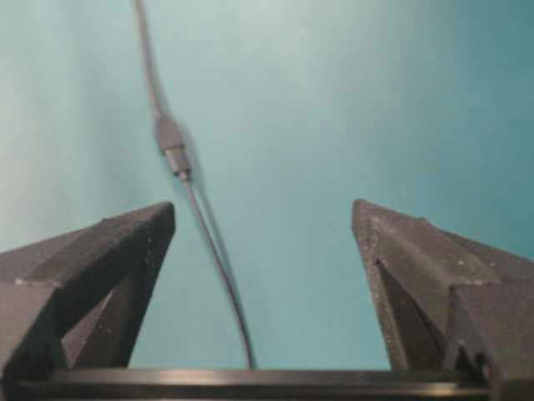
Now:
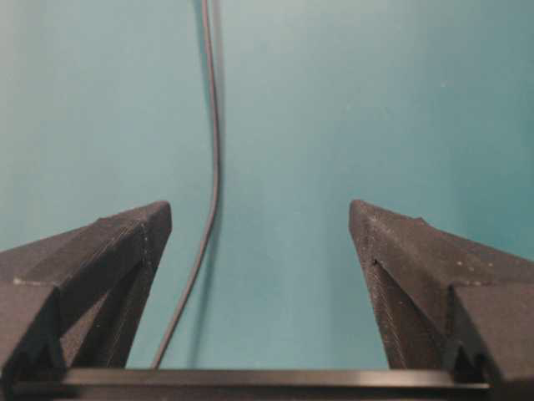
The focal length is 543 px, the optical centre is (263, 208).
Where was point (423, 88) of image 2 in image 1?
[360, 192]
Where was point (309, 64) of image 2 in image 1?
[259, 208]
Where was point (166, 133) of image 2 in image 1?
[159, 313]
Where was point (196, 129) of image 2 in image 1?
[182, 300]
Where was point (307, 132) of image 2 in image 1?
[274, 268]
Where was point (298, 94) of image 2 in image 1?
[257, 238]
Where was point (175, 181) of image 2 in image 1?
[178, 352]
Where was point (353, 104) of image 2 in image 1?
[305, 229]
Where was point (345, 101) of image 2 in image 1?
[297, 229]
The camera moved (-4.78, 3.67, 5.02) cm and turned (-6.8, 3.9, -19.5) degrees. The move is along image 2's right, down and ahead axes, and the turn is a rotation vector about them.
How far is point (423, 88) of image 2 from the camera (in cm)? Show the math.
Match in image 1: (360, 192)
Lens distortion: small
With the camera's turn undone = (360, 192) rotated by (6.8, -3.9, 19.5) degrees = (334, 156)
Parallax in x = 334 − 423 = -89 px
Pixels from centre = 334 − 263 = 71 px
Depth = (focal length × move right − pixels from centre × move ahead) ÷ parallax = (543 × (-4.78) − 71 × 5.02) ÷ (-89) = (-2595.54 − 356.42) ÷ (-89) = -2951.96 ÷ (-89) = 33.2 cm
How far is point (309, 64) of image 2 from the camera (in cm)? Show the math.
Match in image 1: (259, 208)
Lens distortion: small
With the camera's turn undone = (259, 208) rotated by (6.8, -3.9, 19.5) degrees = (234, 137)
Parallax in x = 234 − 309 = -75 px
Pixels from centre = 234 − 263 = -29 px
Depth = (focal length × move right − pixels from centre × move ahead) ÷ parallax = (543 × (-4.78) − (-29) × 5.02) ÷ (-75) = (-2595.54 − (-145.58)) ÷ (-75) = -2449.96 ÷ (-75) = 32.7 cm
